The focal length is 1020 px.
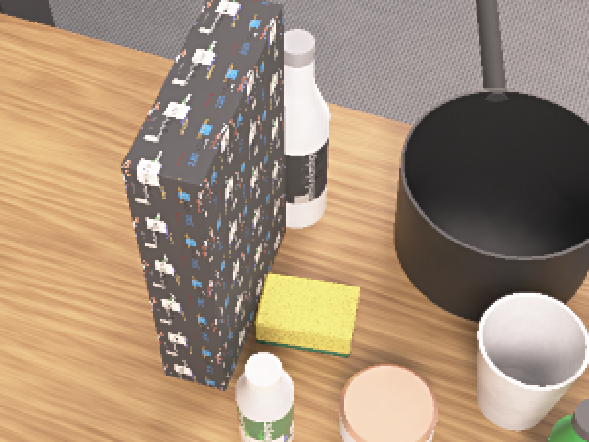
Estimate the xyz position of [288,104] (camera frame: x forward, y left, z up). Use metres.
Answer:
(0.907, 0.005, 0.104)

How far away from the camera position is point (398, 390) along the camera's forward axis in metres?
0.893

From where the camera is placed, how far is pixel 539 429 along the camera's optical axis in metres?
0.910

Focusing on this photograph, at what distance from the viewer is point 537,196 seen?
1056 mm

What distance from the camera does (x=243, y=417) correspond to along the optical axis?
0.847 m

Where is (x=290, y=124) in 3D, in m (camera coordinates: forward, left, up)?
(0.918, 0.004, 0.087)

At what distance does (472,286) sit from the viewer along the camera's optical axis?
3.041 ft

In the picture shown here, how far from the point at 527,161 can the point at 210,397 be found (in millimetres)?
408

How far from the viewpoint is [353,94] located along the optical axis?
2.316 m

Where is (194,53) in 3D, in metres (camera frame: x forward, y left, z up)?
(0.755, 0.074, 0.124)

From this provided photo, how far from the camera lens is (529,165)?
1.062 metres

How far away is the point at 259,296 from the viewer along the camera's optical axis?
38.52 inches

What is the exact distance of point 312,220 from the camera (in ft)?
3.393
